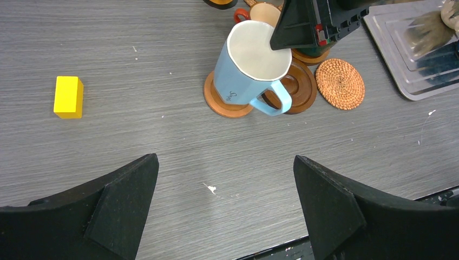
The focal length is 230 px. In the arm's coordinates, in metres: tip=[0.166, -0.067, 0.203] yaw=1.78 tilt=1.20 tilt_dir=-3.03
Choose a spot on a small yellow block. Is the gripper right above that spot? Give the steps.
Small yellow block: at (69, 85)
Spot straight below the gripper: (192, 184)
Offset right in the picture ≈ -0.169 m
Offset up in the picture ≈ 0.119 m
Picture right, in the arm's axes = (cos(yaw), sin(yaw)) = (cos(1.78), sin(1.78)) = (-0.208, 0.978)
Picture up, in the arm's axes = (-sin(yaw), cos(yaw)) = (-0.978, -0.208)
Move = offset right · picture right + offset up · picture up = -0.169 · (-0.208, 0.978) + 0.119 · (-0.978, -0.208) = (-0.081, -0.190) m
Goal = tip + move = (0.166, -0.067) + (-0.081, -0.190) = (0.085, -0.257) m
Length of the move = √((-0.081)² + (-0.190)²) = 0.207 m
Lined up (within 0.02 m)? 0.207 ≥ 0.02, so no
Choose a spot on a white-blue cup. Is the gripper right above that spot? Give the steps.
White-blue cup: at (252, 66)
Spot straight below the gripper: (192, 184)
Offset right in the picture ≈ 0.063 m
Offset up in the picture ≈ 0.149 m
Picture right, in the arm's axes = (cos(yaw), sin(yaw)) = (cos(1.78), sin(1.78)) = (-0.208, 0.978)
Picture up, in the arm's axes = (-sin(yaw), cos(yaw)) = (-0.978, -0.208)
Move = offset right · picture right + offset up · picture up = 0.063 · (-0.208, 0.978) + 0.149 · (-0.978, -0.208) = (-0.159, 0.031) m
Goal = tip + move = (0.166, -0.067) + (-0.159, 0.031) = (0.007, -0.036) m
Length of the move = √((-0.159)² + 0.031²) = 0.162 m
Lined up (within 0.02 m)? 0.162 ≥ 0.02, so no
